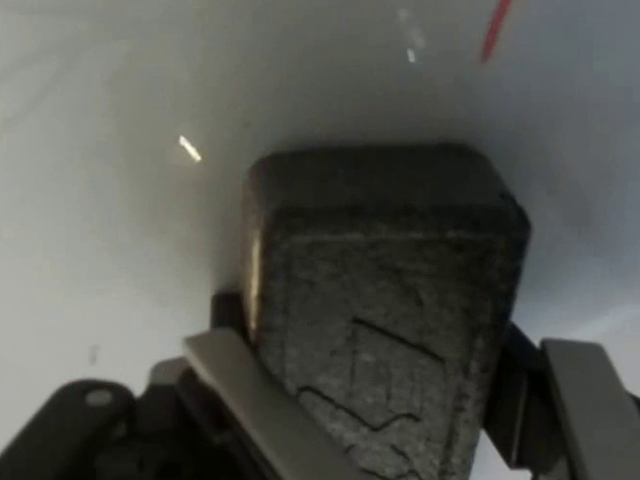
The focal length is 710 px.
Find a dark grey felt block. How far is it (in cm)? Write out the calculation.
Pixel: (387, 227)
Edges: (247, 317), (507, 321)
Size in the image = √((507 − 247)² + (321 − 317)²) = 260 px
Physical size ≈ 4.8 cm
Depth = focal length × physical size / size in the image = 710 × 4.8 / 260 = 13.1 cm
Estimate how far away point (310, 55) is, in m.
0.141
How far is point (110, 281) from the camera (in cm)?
16.6
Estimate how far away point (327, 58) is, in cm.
14.1
